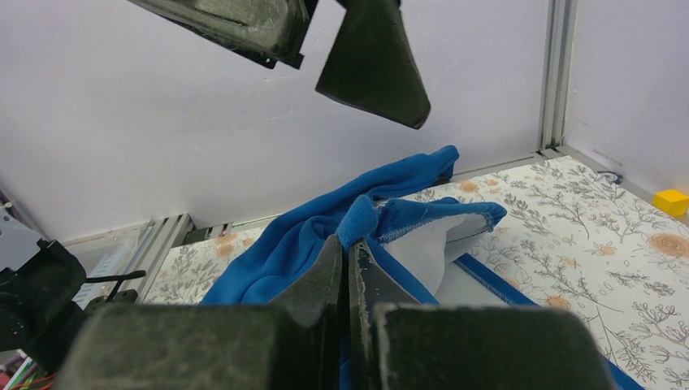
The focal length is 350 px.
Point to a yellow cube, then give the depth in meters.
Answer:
(673, 202), 0.442 meters

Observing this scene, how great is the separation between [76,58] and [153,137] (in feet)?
0.507

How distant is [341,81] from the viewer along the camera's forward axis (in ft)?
0.622

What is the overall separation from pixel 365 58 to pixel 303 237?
31.5cm

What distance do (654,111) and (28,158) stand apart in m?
0.978

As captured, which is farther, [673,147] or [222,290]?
[673,147]

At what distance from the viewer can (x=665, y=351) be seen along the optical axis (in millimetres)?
300

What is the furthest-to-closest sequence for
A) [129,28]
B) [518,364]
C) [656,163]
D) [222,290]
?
[129,28] → [656,163] → [222,290] → [518,364]

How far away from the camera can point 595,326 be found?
0.331 m

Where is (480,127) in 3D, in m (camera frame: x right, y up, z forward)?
(0.251, 0.134, 0.662)

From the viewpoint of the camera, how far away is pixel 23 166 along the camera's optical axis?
617 mm

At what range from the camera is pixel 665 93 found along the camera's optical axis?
1.444 ft

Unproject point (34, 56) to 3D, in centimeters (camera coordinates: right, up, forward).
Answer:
(-47.7, 21.7, 53.0)

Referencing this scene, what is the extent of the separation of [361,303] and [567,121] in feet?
2.340

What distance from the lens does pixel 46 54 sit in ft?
1.741

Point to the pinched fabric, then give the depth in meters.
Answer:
(361, 220), 0.132 meters

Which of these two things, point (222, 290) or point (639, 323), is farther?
point (222, 290)

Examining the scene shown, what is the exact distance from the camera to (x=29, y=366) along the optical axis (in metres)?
0.419

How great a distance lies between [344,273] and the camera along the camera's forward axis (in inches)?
4.05
